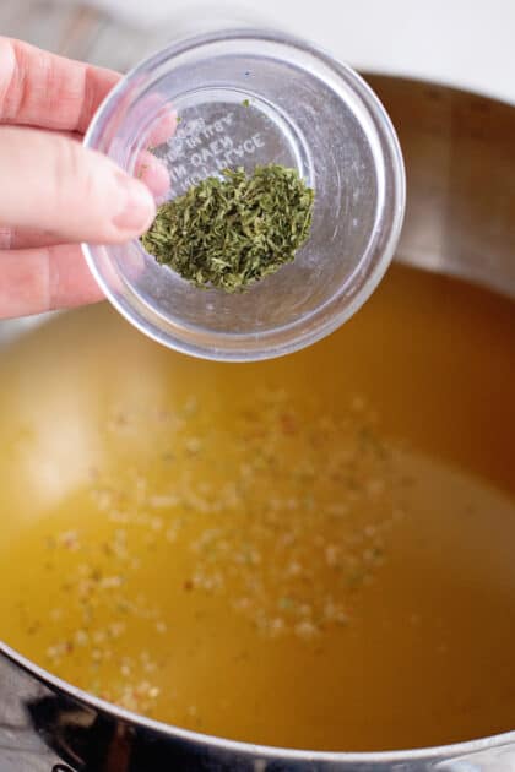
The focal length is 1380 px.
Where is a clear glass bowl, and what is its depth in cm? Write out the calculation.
Location: (253, 135)
Edge pixels: (248, 30), (265, 358)
Span in the image = √((265 - 248)² + (358 - 30)²) = 328 px
Physical span ≈ 7.5 cm
Distance from the camera = focal length × physical span / span in the image = 1380 × 7.5 / 328 = 31.6 cm
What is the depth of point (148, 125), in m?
0.304
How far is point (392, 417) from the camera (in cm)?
42.0
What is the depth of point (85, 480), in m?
0.406
